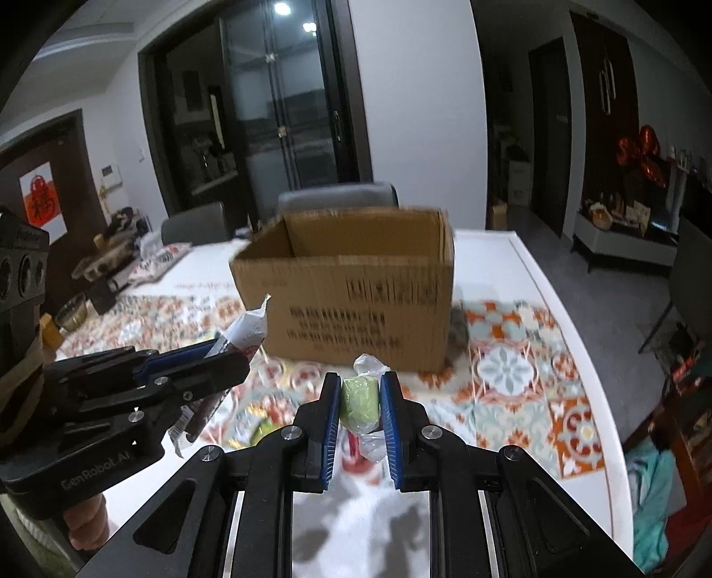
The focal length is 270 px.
Guess how far pixel (556,170) is from the lens.
A. 28 in B. 39 in C. 79 in D. 56 in
Answer: C. 79 in
Can you tell how far pixel (276,103) is from the camera?
A. 31 in B. 14 in C. 20 in D. 46 in
Answer: D. 46 in
Looking at this photo, what's the depth of pixel (178,312)?
A. 10 in B. 5 in C. 3 in D. 19 in
Answer: D. 19 in
closer to camera: pixel (537,318) or pixel (478,213)?
A. pixel (537,318) B. pixel (478,213)
Answer: A. pixel (537,318)
Of the two, pixel (470,399) and pixel (290,138), which one is farther back?
A. pixel (290,138) B. pixel (470,399)
Answer: A. pixel (290,138)
If I drew a straight line from pixel (478,213) to pixel (178,312), how long would it be?
A. 176 in B. 54 in C. 80 in D. 119 in
Answer: B. 54 in
Kindly provide the distance between pixel (537,318) and pixel (470,399).
A. 4 in B. 7 in C. 2 in D. 13 in
Answer: B. 7 in
